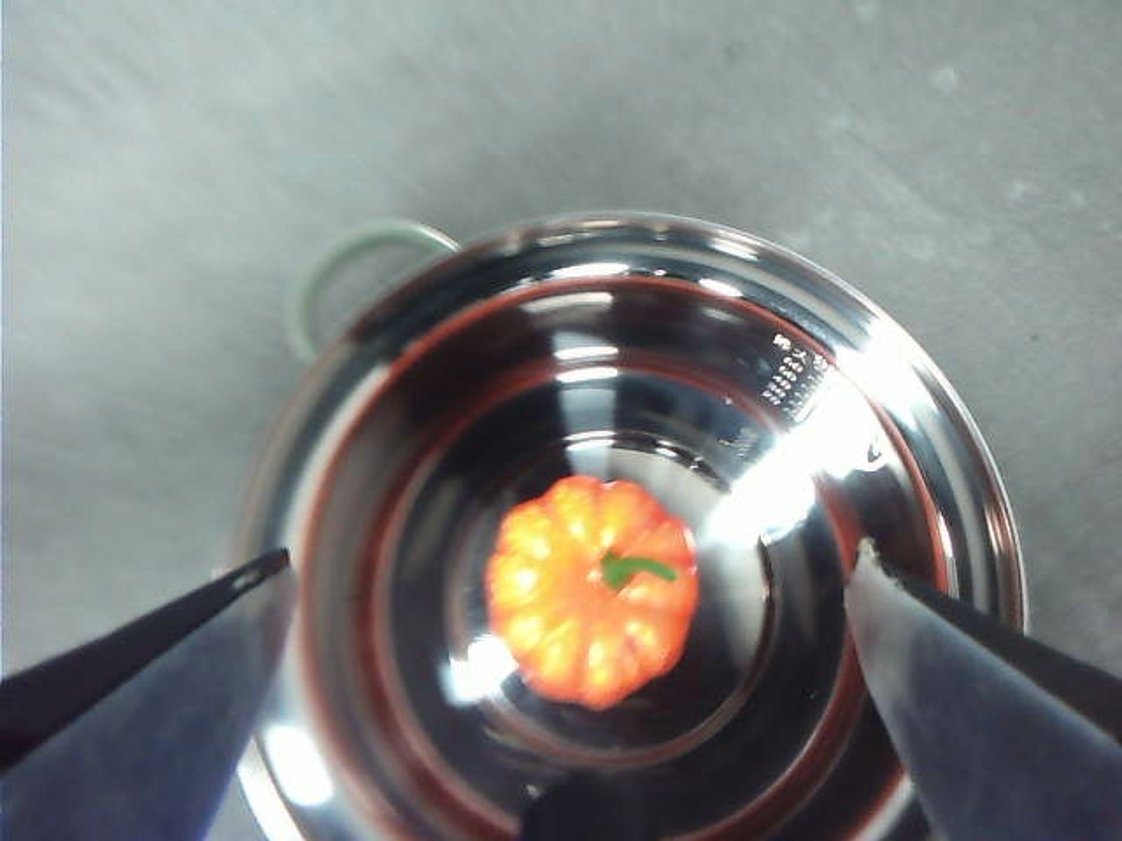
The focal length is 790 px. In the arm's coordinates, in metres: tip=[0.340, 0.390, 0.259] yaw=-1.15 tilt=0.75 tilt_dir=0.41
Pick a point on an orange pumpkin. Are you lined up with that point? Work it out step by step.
Orange pumpkin: at (589, 568)
Where the gripper would land if it went straight down: (562, 647)
Offset right in the image ≈ 0.008 m
Offset up in the image ≈ 0.026 m
Image right, in the arm's axes = (cos(yaw), sin(yaw)) = (cos(-1.15), sin(-1.15)) = (0.408, -0.913)
Image up, in the arm's axes = (-sin(yaw), cos(yaw)) = (0.913, 0.408)
Move = offset right × image right + offset up × image up = 0.008 × (0.408, -0.913) + 0.026 × (0.913, 0.408) = (0.027, 0.003) m
New position = tip + move = (0.340, 0.390) + (0.027, 0.003) = (0.367, 0.393) m
Distance to move = √(0.027² + 0.003²) = 0.027 m
Lined up (within 0.02 m)? 0.027 ≥ 0.02, so no
